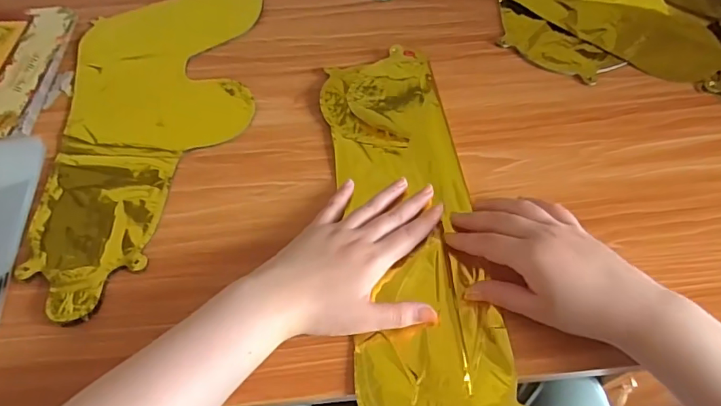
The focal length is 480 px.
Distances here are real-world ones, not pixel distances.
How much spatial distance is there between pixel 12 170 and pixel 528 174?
1.634 feet

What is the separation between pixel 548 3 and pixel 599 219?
292 millimetres

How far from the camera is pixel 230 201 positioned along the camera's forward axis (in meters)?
0.460

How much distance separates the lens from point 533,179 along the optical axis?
1.477 feet

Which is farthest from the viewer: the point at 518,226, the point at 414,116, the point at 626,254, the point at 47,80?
the point at 47,80

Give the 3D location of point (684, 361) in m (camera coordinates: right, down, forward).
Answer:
(0.213, 0.104, 0.308)

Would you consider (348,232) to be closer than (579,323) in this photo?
No

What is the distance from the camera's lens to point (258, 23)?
1.951ft

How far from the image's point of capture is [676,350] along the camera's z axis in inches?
12.25

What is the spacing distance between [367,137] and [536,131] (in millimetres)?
172

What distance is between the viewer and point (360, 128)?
19.54 inches

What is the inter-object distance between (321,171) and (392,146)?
0.075 m

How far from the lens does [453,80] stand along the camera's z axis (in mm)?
519

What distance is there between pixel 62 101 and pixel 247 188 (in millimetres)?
249

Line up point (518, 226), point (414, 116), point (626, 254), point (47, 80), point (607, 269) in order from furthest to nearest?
point (47, 80) → point (414, 116) → point (626, 254) → point (518, 226) → point (607, 269)

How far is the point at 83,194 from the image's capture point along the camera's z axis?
46.5cm

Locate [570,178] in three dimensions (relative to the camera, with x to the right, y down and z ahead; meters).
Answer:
(0.201, -0.024, 0.450)

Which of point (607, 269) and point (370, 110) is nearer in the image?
point (607, 269)

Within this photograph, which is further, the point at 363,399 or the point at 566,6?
the point at 566,6

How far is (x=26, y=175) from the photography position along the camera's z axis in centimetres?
48.7

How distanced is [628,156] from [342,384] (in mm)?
341

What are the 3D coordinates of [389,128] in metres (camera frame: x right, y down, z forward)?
(0.032, -0.078, 0.494)

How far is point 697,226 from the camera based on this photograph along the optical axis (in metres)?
0.414
